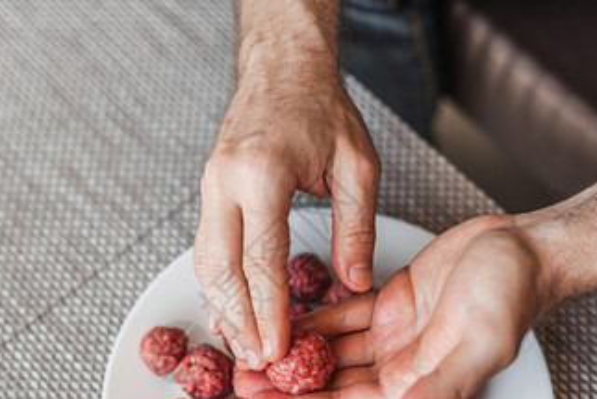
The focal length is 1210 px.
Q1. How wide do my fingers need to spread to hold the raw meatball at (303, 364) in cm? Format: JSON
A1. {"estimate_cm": 3.8}

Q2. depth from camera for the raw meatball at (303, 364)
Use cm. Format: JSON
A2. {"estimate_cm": 68.8}

